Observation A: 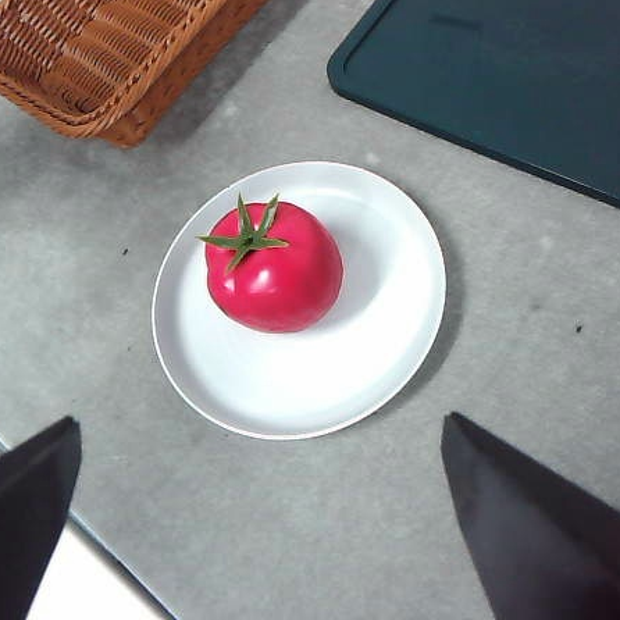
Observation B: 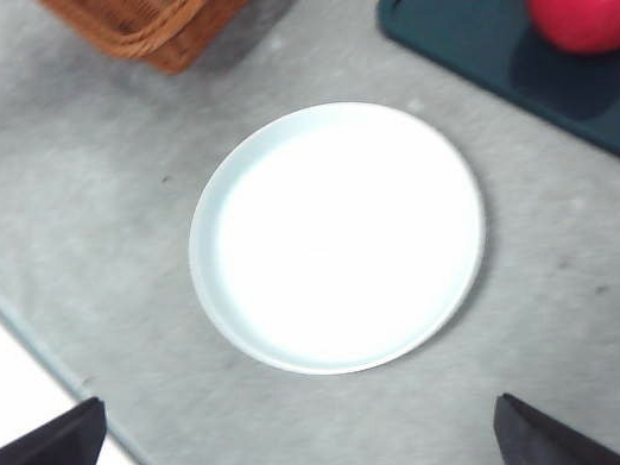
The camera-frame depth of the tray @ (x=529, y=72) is 35.6 cm.
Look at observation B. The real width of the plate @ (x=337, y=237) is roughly 19.0 cm.
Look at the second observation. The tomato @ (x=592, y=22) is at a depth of 31.5 cm.
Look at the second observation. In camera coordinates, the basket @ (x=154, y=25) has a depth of 37.3 cm.
